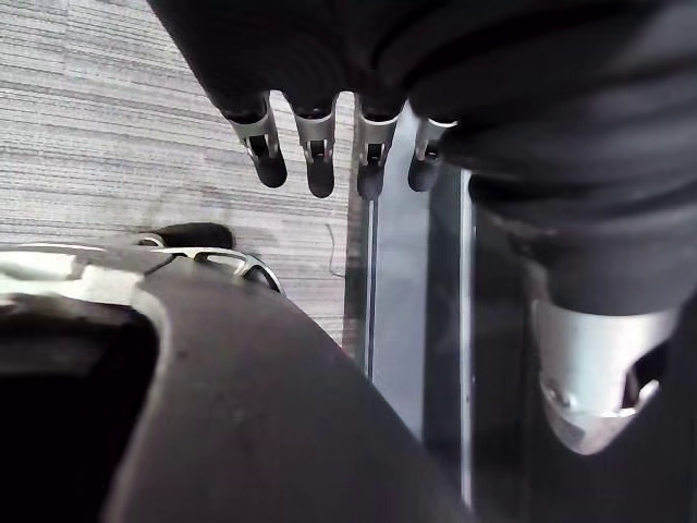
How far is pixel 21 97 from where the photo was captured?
1.534ft

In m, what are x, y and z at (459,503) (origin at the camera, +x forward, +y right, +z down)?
(0.067, 0.020, 0.047)

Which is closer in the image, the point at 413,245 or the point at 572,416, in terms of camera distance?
the point at 572,416

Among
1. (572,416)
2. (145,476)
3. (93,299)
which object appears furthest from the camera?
(93,299)

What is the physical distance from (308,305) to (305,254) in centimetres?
9.8

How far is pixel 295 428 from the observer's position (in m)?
0.06

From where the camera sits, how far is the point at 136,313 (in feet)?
0.39

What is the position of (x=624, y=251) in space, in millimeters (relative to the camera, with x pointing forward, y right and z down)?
(65, 52, -4)

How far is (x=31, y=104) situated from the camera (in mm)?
473

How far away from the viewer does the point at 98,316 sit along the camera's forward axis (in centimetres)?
12.7

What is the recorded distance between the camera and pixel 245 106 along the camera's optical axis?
3.86 inches

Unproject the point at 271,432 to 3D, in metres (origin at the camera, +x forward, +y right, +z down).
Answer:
(0.062, -0.016, 0.030)

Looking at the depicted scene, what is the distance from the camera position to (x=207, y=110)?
0.56 metres

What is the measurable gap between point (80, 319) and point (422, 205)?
1.607 feet

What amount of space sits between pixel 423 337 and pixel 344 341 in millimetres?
173

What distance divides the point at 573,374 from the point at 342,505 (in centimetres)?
7.1

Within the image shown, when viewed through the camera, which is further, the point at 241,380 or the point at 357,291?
the point at 357,291

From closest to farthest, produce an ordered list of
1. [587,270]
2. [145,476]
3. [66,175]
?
1. [145,476]
2. [587,270]
3. [66,175]

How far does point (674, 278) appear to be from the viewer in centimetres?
6.6

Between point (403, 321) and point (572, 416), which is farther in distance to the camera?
point (403, 321)

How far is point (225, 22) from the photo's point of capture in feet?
0.21

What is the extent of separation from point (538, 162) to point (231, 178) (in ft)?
1.94

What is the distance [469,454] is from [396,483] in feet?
2.12
